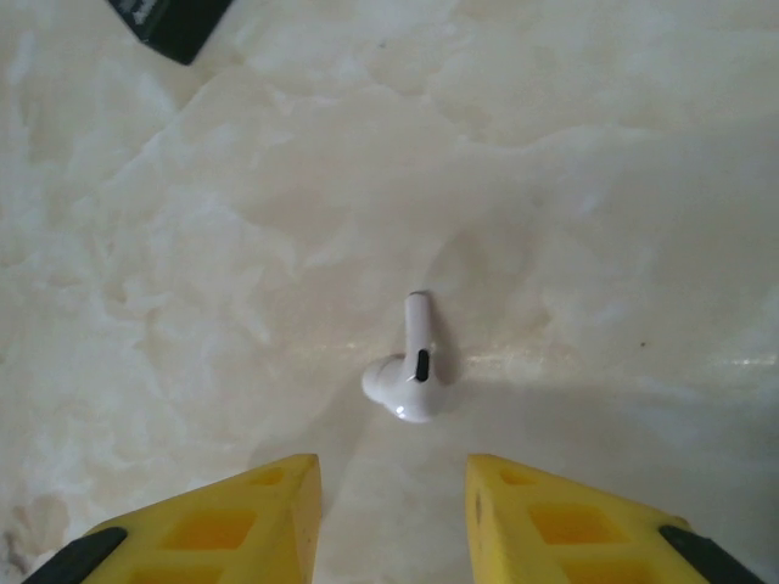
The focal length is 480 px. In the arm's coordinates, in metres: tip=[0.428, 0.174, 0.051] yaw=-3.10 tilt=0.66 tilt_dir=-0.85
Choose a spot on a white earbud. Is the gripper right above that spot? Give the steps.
White earbud: at (402, 383)
Spot straight below the gripper: (454, 435)
Gap right in the picture: about -0.009 m
Gap up in the picture: about 0.015 m
Picture right, in the arm's axes = (cos(yaw), sin(yaw)) = (cos(-3.10), sin(-3.10)) = (-0.999, -0.042)
Picture up, in the arm's axes = (-sin(yaw), cos(yaw)) = (0.042, -0.999)
Move = gap right * picture right + gap up * picture up = -0.009 * (-0.999, -0.042) + 0.015 * (0.042, -0.999) = (0.010, -0.015) m
Goal = tip + move = (0.428, 0.174) + (0.010, -0.015) = (0.438, 0.159) m
Length of the move = sqrt(0.010^2 + (-0.015)^2) = 0.018 m
Lined up (within 0.02 m)? 0.018 < 0.02, so yes
